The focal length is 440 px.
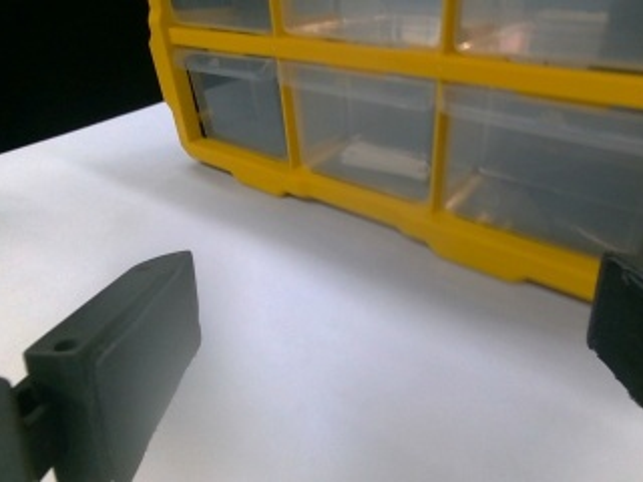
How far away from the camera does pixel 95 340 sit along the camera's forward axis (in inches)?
2.54

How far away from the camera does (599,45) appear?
178 mm

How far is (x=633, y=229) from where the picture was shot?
0.203 metres

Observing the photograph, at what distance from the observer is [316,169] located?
33.2 cm

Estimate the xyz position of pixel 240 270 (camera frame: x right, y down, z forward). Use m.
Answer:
(-0.051, 0.019, 0.283)

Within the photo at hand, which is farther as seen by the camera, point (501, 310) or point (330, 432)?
point (501, 310)

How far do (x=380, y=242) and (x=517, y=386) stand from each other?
0.131m

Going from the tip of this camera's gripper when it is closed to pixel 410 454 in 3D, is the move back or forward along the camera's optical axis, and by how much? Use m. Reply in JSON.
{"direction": "forward", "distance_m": 0.061}

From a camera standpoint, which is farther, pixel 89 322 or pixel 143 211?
pixel 143 211

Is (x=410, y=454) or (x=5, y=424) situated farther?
(x=410, y=454)

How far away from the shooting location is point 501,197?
0.245 m

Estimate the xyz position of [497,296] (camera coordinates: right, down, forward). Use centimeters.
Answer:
(10.1, 3.2, 24.2)

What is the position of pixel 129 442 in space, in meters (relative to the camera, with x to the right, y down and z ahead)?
(-0.030, 0.032, 0.071)

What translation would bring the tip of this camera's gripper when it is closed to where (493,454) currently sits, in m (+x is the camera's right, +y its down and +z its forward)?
(0.052, 0.079, 0.058)

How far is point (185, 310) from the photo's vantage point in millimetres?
91

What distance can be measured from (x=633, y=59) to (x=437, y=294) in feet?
0.479

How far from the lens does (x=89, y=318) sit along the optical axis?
70mm

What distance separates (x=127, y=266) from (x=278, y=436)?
168mm

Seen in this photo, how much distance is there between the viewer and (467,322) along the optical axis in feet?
0.750

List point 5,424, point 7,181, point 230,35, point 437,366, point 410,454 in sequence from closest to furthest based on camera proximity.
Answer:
point 5,424, point 410,454, point 437,366, point 230,35, point 7,181

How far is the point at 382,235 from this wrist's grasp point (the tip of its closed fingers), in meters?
0.191

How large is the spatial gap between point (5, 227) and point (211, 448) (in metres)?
0.275

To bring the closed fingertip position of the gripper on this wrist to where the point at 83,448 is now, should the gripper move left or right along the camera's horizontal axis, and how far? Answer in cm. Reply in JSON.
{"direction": "left", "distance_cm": 5.1}

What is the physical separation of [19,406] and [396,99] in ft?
0.740

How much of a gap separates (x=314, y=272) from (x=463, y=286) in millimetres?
91

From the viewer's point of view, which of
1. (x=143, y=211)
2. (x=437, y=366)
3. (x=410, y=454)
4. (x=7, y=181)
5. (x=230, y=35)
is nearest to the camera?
(x=410, y=454)

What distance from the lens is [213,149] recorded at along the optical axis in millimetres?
388
